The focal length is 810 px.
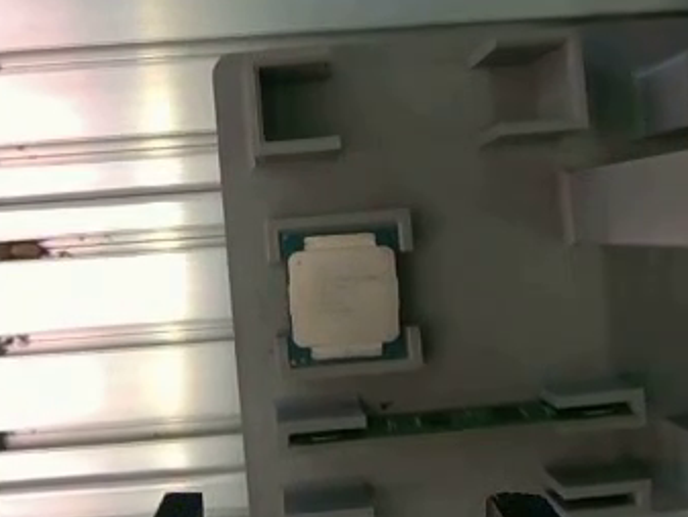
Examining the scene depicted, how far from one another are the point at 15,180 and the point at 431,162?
0.175 m

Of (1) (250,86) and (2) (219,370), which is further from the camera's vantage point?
(2) (219,370)

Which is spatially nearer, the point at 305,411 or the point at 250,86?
the point at 250,86

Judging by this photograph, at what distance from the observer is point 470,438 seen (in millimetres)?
345

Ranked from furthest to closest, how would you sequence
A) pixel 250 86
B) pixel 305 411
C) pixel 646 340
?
pixel 646 340
pixel 305 411
pixel 250 86

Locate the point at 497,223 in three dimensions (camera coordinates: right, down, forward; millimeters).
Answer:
(63, -15, 341)

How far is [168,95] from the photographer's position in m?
0.333

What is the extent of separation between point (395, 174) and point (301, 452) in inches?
4.66

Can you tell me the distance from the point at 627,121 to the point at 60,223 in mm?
242

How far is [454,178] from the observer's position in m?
0.339

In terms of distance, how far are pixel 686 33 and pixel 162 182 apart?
23.1 cm

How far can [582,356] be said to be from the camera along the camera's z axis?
348mm

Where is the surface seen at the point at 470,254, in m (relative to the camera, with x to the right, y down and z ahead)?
(0.052, -0.002, 0.341)

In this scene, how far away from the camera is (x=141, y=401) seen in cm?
33.9

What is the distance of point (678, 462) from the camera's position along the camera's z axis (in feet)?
1.106

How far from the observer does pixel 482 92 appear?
1.108 ft

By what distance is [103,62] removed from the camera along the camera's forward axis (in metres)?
0.331

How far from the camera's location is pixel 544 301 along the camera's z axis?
34.5cm

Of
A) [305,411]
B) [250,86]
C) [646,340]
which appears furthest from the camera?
[646,340]

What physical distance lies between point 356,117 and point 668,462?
0.626ft

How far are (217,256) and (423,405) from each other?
0.347ft

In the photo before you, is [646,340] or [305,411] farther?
[646,340]

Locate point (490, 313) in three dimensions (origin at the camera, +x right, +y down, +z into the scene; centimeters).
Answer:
(6.1, 2.2, 34.3)
